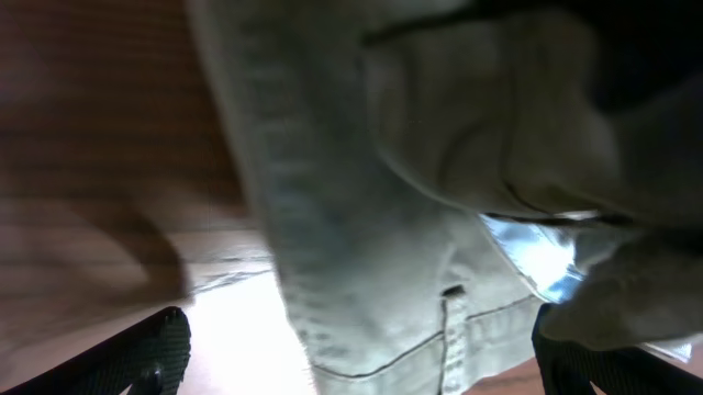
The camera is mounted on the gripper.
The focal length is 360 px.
How far apart are the fingertips and the khaki-grey garment located at x=411, y=305?
The fingertips are 1.6in from the khaki-grey garment located at x=411, y=305.
